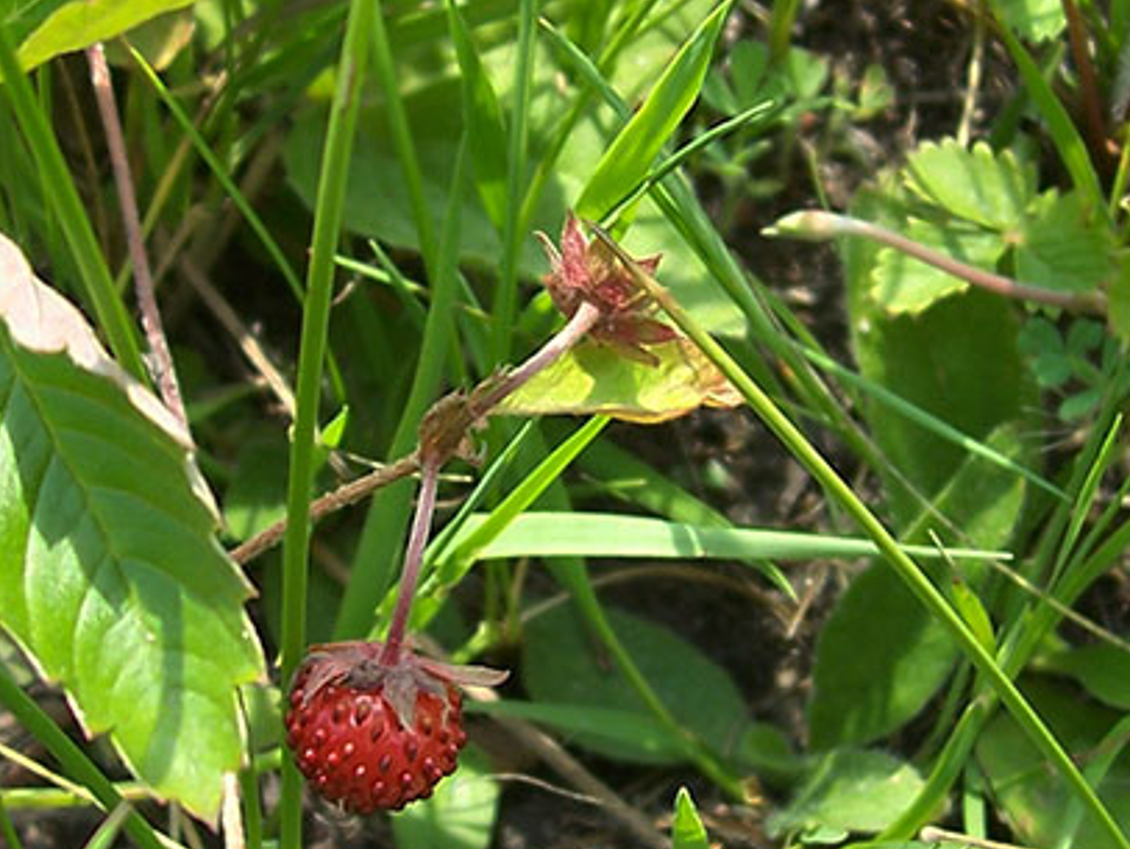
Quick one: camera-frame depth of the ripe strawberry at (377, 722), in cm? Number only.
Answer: 19.8
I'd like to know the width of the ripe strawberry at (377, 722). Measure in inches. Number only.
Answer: 0.4
